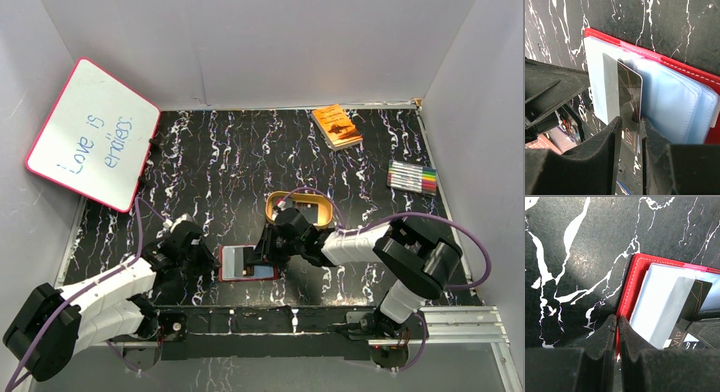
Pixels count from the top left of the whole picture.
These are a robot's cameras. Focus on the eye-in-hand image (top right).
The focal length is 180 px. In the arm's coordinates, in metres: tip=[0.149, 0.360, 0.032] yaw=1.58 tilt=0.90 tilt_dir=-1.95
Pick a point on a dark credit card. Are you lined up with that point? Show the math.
Dark credit card: at (630, 91)
Going straight down, the gripper lands at: (630, 119)
Gap right in the image ≈ 0.001 m
Gap up in the image ≈ 0.028 m
Image right, in the arm's axes = (cos(yaw), sin(yaw)) = (cos(1.58), sin(1.58)) = (-0.009, 1.000)
Image up, in the arm's axes = (-sin(yaw), cos(yaw)) = (-1.000, -0.009)
Move = gap right * image right + gap up * image up = 0.001 * (-0.009, 1.000) + 0.028 * (-1.000, -0.009) = (-0.028, 0.001) m
Goal = tip + move = (0.149, 0.360) + (-0.028, 0.001) = (0.121, 0.361) m
Length of the move = sqrt((-0.028)^2 + 0.001^2) = 0.028 m
Lined up (within 0.02 m)? 0.028 >= 0.02, so no
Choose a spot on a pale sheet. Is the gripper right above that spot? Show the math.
Pale sheet: at (598, 81)
Going straight down, the gripper lands at: (630, 119)
Gap right in the image ≈ -0.045 m
Gap up in the image ≈ 0.019 m
Image right, in the arm's axes = (cos(yaw), sin(yaw)) = (cos(1.58), sin(1.58)) = (-0.009, 1.000)
Image up, in the arm's axes = (-sin(yaw), cos(yaw)) = (-1.000, -0.009)
Move = gap right * image right + gap up * image up = -0.045 * (-0.009, 1.000) + 0.019 * (-1.000, -0.009) = (-0.019, -0.045) m
Goal = tip + move = (0.149, 0.360) + (-0.019, -0.045) = (0.130, 0.315) m
Length of the move = sqrt((-0.019)^2 + (-0.045)^2) = 0.049 m
Lined up (within 0.02 m)? 0.049 >= 0.02, so no
